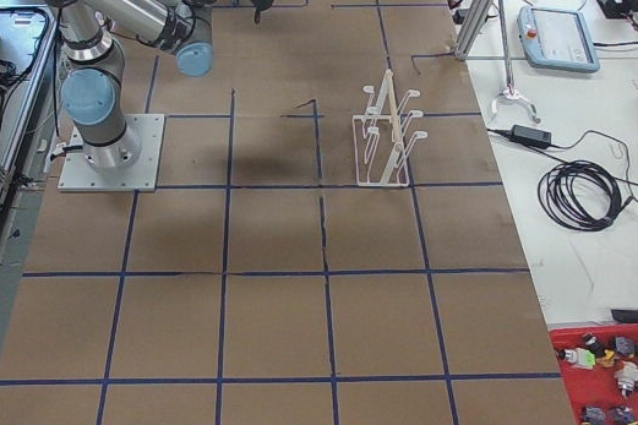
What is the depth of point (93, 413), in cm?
91.3
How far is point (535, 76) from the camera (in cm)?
145.9
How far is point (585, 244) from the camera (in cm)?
116.4
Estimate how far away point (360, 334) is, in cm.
98.4
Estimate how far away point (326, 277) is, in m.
1.05
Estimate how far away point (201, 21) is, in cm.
95.8
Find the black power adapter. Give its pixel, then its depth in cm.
(518, 131), 133.3 cm
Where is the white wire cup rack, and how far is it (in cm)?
(387, 157), 107.2 cm
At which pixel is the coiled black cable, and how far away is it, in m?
(578, 195), 1.214 m
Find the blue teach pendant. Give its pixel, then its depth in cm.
(552, 38), 151.3 cm
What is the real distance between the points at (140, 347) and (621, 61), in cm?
171.6
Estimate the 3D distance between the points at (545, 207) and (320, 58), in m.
0.77
